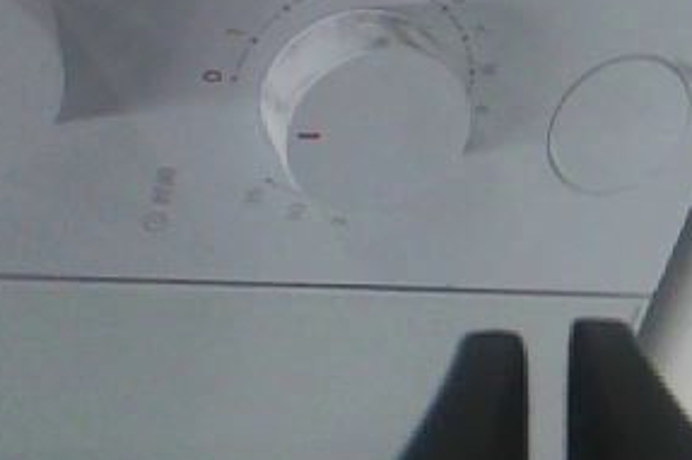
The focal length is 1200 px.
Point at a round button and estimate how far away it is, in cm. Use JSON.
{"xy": [623, 119], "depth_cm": 26.0}
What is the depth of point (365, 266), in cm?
25.4
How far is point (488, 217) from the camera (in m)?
0.260
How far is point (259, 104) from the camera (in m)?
0.225
